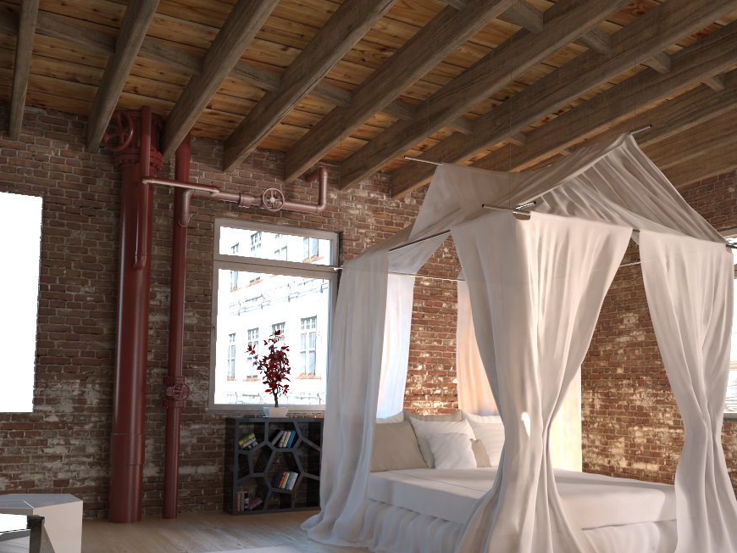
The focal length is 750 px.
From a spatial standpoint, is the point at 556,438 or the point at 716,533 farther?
the point at 556,438

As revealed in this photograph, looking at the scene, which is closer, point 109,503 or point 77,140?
point 109,503

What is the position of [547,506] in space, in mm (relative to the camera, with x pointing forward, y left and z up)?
(3898, -970, -1236)

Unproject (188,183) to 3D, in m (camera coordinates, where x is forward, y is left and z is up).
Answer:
(6.32, 1.48, 0.75)

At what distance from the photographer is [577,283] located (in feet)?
13.8

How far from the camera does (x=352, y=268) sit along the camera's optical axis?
19.2ft

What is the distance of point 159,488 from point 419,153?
3.91 meters

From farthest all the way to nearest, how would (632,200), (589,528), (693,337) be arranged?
(632,200), (693,337), (589,528)

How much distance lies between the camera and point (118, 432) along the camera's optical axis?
19.9 feet

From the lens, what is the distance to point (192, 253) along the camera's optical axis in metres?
6.83

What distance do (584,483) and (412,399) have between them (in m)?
2.98

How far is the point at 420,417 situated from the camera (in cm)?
617

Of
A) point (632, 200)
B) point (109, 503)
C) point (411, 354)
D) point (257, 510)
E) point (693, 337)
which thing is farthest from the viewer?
point (411, 354)

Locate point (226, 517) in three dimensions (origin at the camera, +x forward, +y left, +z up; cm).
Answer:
(626, 121, -206)

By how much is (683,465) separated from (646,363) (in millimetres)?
3105

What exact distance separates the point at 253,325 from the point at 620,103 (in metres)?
3.72

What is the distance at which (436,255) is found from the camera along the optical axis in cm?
801

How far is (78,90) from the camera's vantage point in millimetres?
6082

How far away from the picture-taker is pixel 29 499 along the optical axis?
155 inches

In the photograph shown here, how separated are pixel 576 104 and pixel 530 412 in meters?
3.26

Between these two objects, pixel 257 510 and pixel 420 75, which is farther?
pixel 257 510

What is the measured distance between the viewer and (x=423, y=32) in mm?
5108

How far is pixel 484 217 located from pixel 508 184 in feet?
2.55
